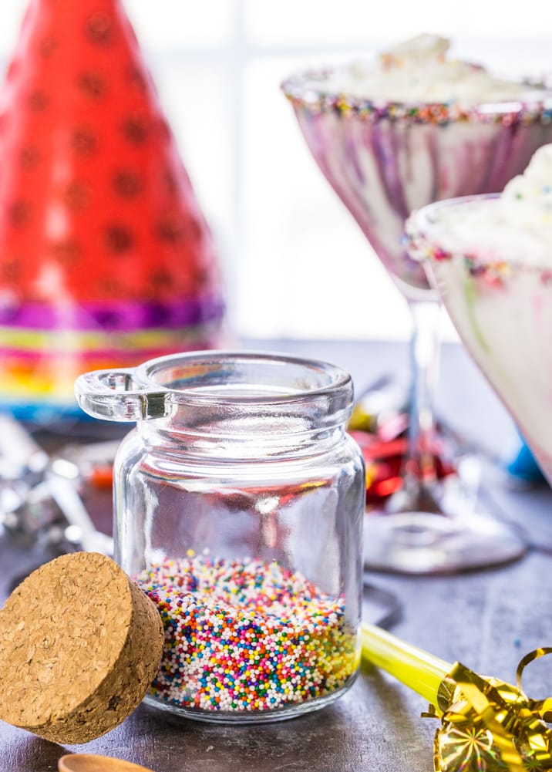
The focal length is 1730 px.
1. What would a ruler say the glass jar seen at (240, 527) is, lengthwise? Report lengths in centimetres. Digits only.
9.5
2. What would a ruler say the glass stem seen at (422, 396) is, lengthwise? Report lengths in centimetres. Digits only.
6.8
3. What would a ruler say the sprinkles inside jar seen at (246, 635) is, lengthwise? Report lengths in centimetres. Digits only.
5.8
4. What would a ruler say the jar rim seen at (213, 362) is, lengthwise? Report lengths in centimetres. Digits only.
5.7
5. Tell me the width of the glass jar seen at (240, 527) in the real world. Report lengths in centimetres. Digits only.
6.4
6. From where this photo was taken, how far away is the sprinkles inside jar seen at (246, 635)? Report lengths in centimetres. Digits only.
43.2
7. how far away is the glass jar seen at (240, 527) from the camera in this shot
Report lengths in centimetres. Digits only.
44.3
